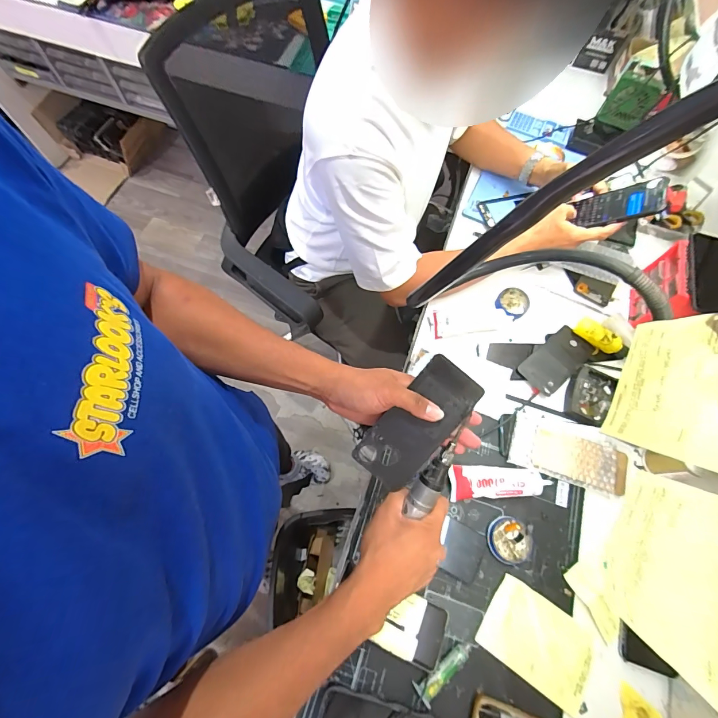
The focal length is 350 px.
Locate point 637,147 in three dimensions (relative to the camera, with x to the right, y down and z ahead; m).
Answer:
(0.144, -0.109, 0.183)

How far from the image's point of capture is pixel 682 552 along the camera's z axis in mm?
212

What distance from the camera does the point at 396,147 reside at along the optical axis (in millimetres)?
536

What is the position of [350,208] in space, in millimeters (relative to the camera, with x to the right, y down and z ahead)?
(-13, -238, 562)

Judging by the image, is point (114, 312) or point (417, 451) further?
point (417, 451)

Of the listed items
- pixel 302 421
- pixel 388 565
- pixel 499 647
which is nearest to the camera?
pixel 388 565

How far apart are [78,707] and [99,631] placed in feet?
0.09

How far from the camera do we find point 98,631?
0.513ft

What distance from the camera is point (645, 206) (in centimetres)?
58.5

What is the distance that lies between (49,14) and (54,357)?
4.778 ft

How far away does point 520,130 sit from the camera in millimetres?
886

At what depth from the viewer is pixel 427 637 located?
1.597 ft

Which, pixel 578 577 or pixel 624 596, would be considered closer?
pixel 624 596

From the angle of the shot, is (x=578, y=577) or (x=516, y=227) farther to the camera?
(x=578, y=577)

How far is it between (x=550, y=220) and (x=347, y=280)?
453 millimetres

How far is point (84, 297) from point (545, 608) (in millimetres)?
663

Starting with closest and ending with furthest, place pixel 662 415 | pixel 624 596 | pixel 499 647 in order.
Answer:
pixel 624 596
pixel 662 415
pixel 499 647

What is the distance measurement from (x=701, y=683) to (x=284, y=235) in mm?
951

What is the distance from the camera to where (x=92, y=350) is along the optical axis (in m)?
0.17

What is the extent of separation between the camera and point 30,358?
5.93 inches

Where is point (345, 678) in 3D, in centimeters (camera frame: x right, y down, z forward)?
(-1.8, 43.0, 47.7)

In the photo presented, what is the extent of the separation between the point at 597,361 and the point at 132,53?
4.768 feet

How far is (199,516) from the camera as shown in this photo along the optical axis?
23.6 cm
